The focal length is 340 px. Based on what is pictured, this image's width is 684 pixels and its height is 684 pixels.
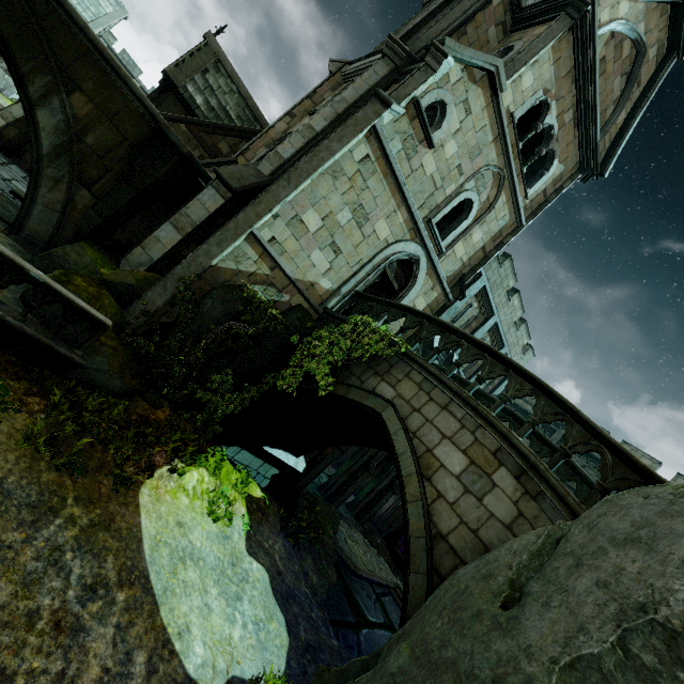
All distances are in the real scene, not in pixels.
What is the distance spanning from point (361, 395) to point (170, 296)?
18.1 ft

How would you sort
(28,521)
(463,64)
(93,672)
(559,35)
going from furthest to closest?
1. (559,35)
2. (463,64)
3. (28,521)
4. (93,672)

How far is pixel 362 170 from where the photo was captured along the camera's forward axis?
32.9 ft

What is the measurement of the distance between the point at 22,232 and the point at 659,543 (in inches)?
517

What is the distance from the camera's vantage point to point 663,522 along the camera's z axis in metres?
2.76

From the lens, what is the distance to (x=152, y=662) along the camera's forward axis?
526 centimetres

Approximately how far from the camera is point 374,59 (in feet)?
39.9

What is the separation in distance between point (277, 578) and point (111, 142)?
1288cm

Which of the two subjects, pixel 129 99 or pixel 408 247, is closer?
pixel 129 99

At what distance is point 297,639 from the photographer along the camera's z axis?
28.3 ft

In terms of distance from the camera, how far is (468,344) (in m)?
7.99

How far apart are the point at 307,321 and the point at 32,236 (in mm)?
7549

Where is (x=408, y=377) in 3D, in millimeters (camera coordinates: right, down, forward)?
(1570, 842, 8039)

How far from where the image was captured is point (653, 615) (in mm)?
2205

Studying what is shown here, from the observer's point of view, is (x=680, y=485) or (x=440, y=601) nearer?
(x=680, y=485)

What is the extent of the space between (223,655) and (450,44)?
50.7 feet

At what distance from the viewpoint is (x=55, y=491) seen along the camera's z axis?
5711 millimetres

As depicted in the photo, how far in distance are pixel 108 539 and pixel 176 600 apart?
5.63 feet

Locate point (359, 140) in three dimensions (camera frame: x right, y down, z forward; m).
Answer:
(0.50, -5.66, 9.61)

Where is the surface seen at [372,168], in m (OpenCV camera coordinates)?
(0.90, -5.15, 10.14)

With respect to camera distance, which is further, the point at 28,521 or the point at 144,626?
the point at 144,626

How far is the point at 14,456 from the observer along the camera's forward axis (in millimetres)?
5559

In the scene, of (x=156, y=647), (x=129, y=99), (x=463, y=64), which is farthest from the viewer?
(x=463, y=64)
